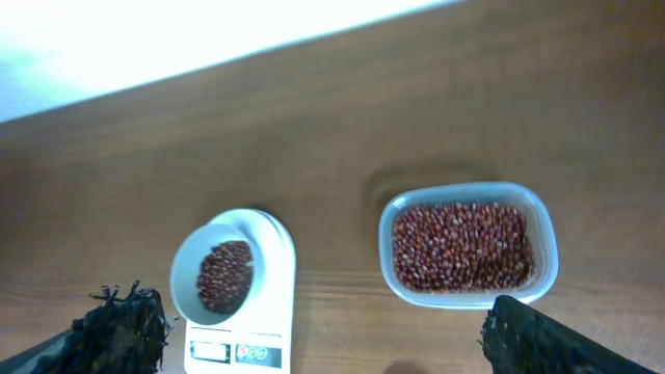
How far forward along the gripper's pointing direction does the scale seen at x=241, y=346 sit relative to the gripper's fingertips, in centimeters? 23.3 cm
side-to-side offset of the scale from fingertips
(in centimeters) 11.4 cm left
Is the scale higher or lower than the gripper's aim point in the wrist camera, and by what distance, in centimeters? 29.2 cm down
